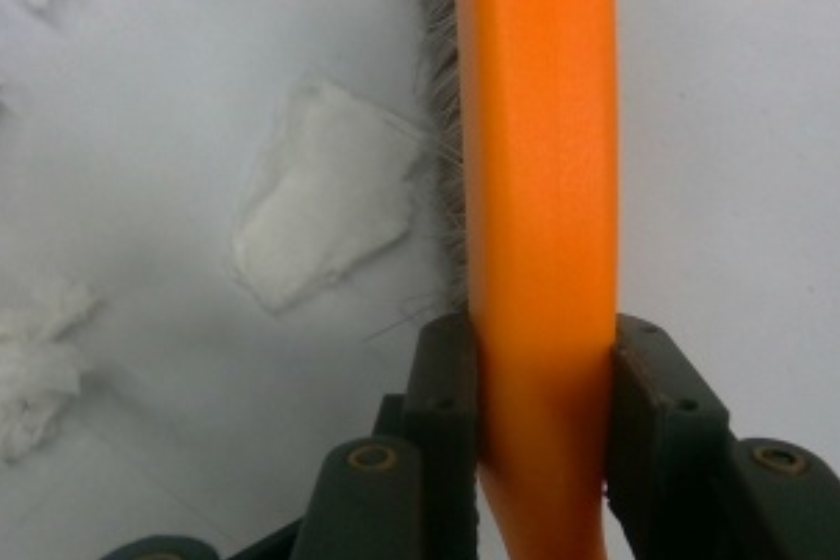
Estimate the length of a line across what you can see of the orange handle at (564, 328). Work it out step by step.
Actual size: about 2.1 cm
Edges: (478, 331), (614, 327)
Apparent size = sqrt((614 - 478)^2 + (331 - 327)^2) = 136 px
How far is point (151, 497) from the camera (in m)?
0.151
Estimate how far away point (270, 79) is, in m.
0.153
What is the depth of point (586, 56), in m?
0.084
